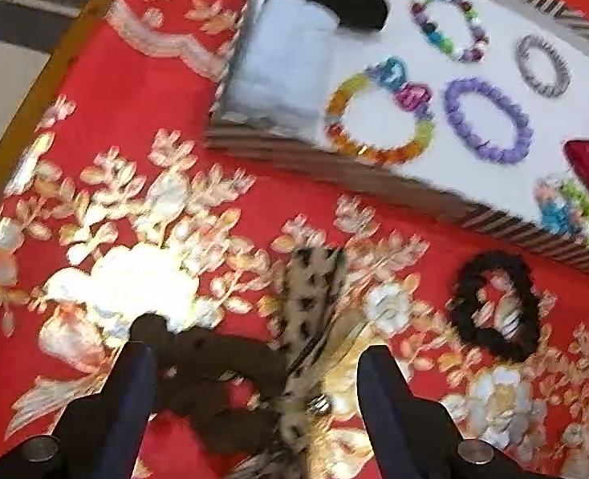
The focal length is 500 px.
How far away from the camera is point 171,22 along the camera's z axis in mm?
273

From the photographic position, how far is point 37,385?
0.651ft

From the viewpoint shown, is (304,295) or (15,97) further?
(15,97)

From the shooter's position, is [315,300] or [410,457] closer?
[410,457]

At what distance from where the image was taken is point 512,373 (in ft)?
0.88

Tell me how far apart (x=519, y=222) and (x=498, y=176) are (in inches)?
2.29

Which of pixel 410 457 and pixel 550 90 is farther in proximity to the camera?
pixel 550 90

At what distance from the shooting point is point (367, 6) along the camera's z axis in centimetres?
28.8

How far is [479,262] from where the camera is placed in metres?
0.27

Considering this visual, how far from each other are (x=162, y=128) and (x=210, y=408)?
0.15m

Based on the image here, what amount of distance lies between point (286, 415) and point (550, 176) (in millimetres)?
250

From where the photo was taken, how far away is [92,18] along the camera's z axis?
25.6 centimetres

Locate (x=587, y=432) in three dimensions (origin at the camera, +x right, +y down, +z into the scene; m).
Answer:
(0.199, 0.128, 0.272)

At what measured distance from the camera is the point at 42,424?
0.20m

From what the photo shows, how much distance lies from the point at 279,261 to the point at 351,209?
0.168ft

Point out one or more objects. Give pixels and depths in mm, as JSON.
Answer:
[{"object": "leopard bow", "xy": [301, 398], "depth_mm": 214}]

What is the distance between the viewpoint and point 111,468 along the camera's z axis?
0.254 ft

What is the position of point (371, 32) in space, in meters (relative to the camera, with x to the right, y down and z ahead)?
(0.054, -0.140, 0.313)
